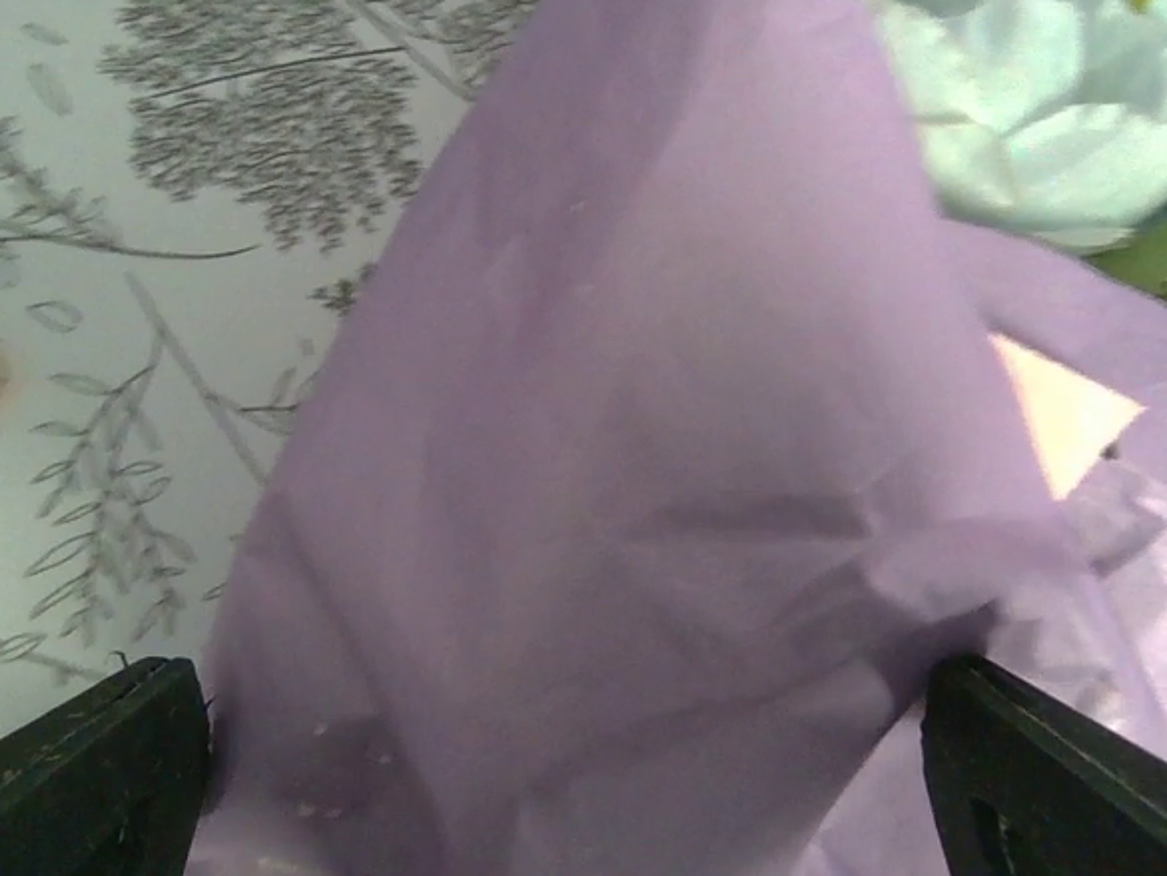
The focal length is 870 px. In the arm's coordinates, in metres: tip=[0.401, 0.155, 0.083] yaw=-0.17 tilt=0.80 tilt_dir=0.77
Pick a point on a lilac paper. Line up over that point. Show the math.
Lilac paper: at (657, 501)
Going straight down, the gripper lands at: (569, 707)
Error right in the image ≈ -0.001 m
Error up in the image ≈ 0.022 m
Image right, in the arm's axes = (cos(yaw), sin(yaw)) = (cos(-0.17), sin(-0.17)) = (0.986, -0.169)
Image up, in the arm's axes = (-sin(yaw), cos(yaw)) = (0.169, 0.986)
Move = error right × image right + error up × image up = -0.001 × (0.986, -0.169) + 0.022 × (0.169, 0.986) = (0.003, 0.022) m
New position = tip + move = (0.401, 0.155) + (0.003, 0.022) = (0.404, 0.177) m
Distance to move = √(0.003² + 0.022²) = 0.022 m
Lined up to begin with (within 0.02 m)? 0.022 ≥ 0.02, so no
